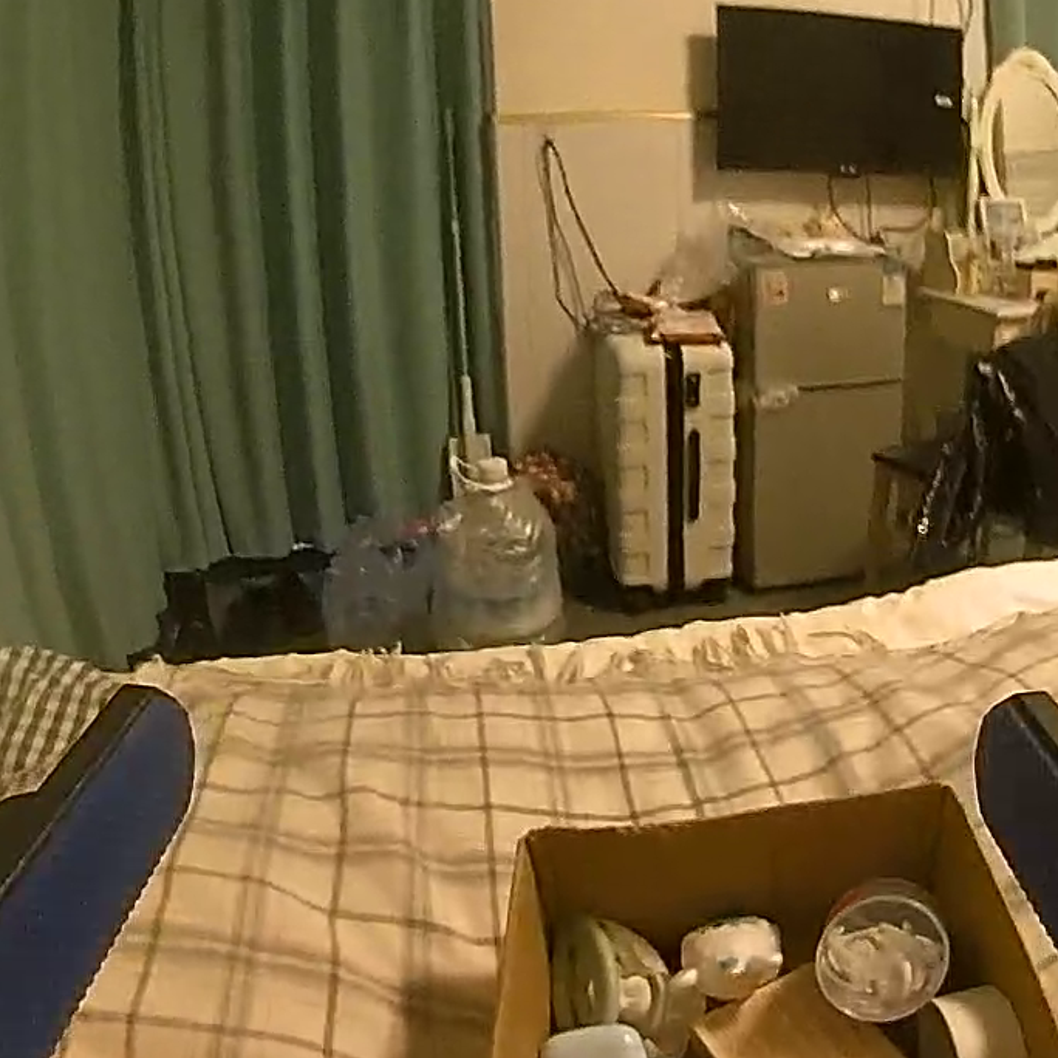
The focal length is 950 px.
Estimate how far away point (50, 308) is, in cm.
160.9
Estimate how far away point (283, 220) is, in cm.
232.3
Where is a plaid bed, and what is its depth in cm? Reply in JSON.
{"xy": [342, 913], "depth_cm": 46.1}
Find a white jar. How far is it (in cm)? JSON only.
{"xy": [975, 1035], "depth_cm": 30.7}
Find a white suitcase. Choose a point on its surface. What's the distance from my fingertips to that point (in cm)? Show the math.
Where the fingertips would meet: at (580, 670), depth ≈ 13.1 cm
White suitcase: at (664, 449), depth ≈ 214.1 cm
Ahead = object depth − fingertip depth = 214.1 − 13.1 = 201.0 cm
Right of the fingertips ≈ 18.6 cm
Down from the fingertips ≈ 2.5 cm
Distance = √(ahead² + right² + down²) = √(201.0² + 18.6² + 2.5²) = 201.9 cm
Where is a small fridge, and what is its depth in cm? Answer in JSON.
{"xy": [811, 419], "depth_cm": 221.0}
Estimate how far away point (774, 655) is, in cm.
87.1
